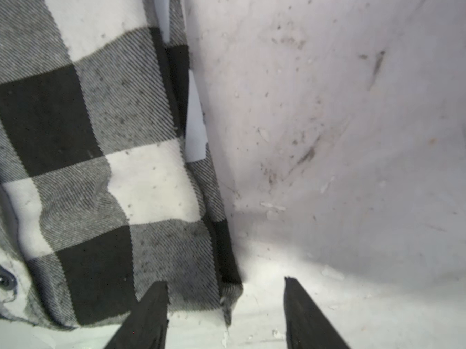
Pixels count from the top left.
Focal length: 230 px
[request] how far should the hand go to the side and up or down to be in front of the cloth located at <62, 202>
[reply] Left 3.0 inches; up 0.8 inches.
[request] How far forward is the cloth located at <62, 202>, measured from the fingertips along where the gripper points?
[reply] 1.2 inches.
